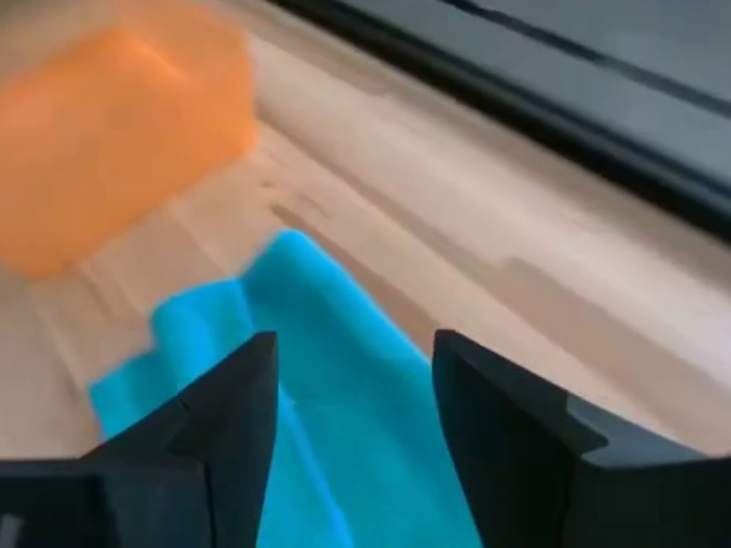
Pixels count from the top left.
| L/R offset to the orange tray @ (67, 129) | 7.6 in left. |
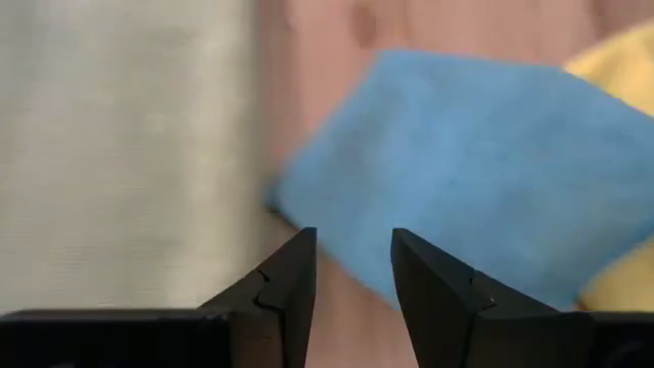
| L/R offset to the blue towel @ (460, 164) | 2.2 in right. |
